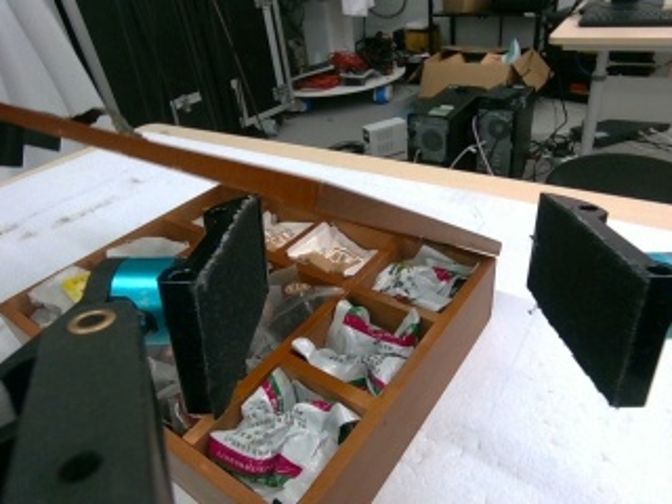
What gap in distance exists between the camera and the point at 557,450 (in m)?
0.224

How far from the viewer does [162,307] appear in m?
0.080

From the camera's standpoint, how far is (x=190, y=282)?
78 mm

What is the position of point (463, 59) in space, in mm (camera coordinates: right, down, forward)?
(742, -1120, 2610)

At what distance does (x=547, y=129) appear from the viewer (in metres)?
2.258

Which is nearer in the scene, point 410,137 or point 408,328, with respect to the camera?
point 408,328

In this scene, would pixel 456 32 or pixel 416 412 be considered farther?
pixel 456 32

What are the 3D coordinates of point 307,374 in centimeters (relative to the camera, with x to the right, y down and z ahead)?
(-1.3, 5.9, 22.1)

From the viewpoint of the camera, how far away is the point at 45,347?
68 millimetres

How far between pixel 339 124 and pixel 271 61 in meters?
0.527

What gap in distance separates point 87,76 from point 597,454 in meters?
2.079

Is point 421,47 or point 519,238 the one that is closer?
point 519,238

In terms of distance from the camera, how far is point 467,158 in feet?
5.932

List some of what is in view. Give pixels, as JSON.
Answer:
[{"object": "slanted lid", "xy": [236, 173]}]

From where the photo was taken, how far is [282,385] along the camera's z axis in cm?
22.4

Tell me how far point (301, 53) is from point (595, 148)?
1941 millimetres

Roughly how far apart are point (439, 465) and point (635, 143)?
2.308 meters

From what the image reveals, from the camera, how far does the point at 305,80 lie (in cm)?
302.7
